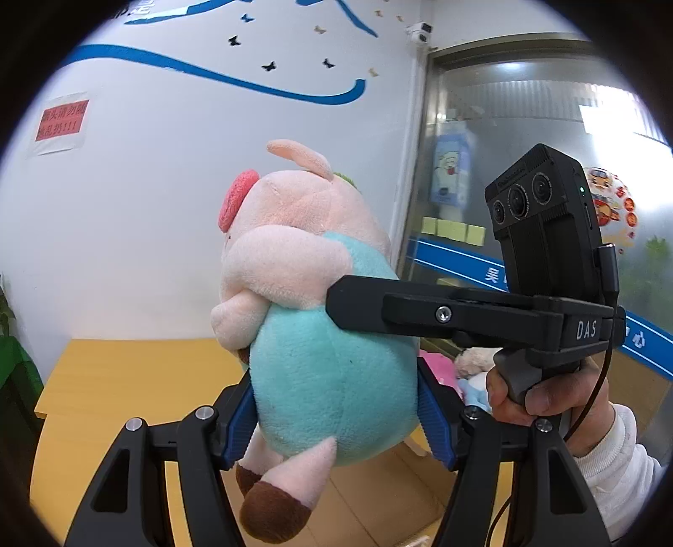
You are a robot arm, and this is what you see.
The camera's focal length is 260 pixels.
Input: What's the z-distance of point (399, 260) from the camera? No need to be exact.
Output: 1157 millimeters.
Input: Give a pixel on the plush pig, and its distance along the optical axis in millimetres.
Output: (311, 320), 93 millimeters
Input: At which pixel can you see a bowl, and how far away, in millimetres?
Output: Bowl not found.
